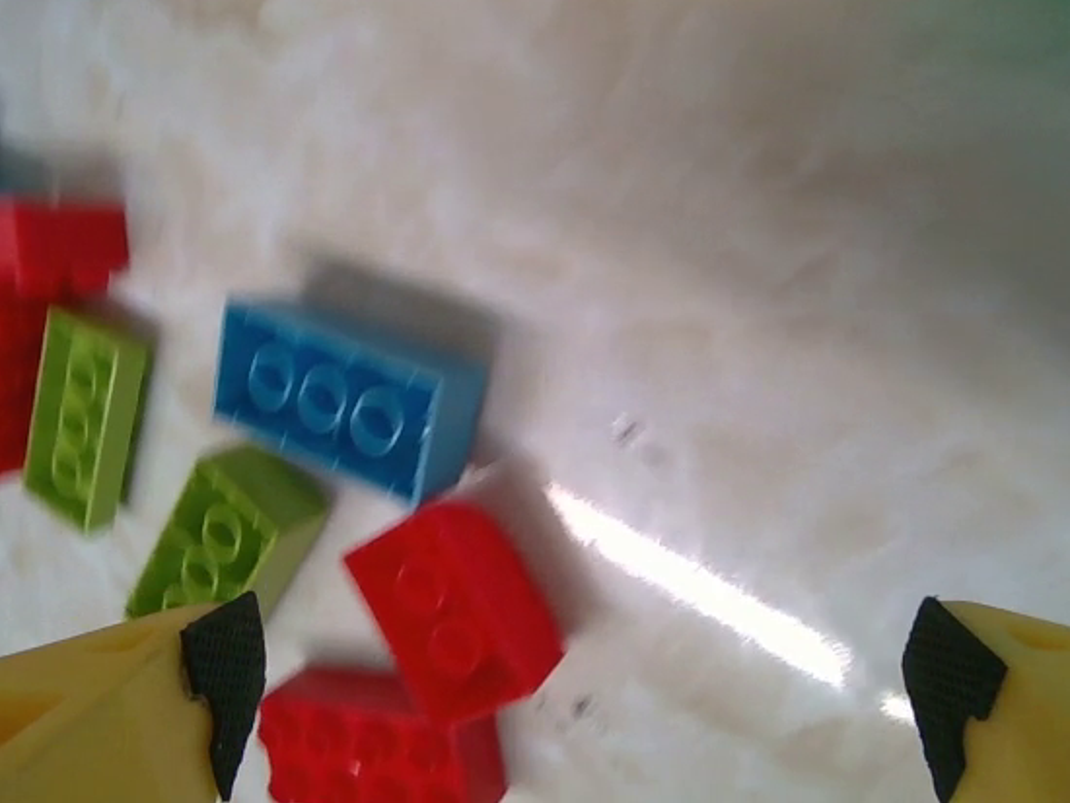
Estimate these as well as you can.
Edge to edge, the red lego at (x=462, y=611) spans 3.6 centimetres.
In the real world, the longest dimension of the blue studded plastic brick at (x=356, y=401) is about 6.7 centimetres.
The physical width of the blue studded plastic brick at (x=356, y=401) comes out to 3.5 centimetres.
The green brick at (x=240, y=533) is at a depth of 19.7 centimetres.
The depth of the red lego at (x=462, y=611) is 17.4 centimetres.
